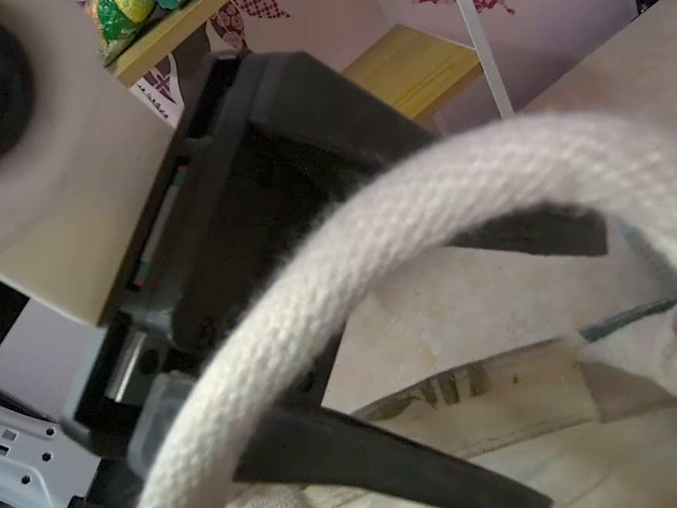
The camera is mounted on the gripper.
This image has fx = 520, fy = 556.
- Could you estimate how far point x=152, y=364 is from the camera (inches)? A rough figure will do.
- 5 in
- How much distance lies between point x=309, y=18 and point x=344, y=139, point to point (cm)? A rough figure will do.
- 54 cm
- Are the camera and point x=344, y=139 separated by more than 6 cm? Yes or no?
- yes
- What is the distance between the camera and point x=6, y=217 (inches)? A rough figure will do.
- 3 in
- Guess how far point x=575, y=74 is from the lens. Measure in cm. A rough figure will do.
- 63 cm
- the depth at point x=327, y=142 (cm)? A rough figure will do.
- 12 cm
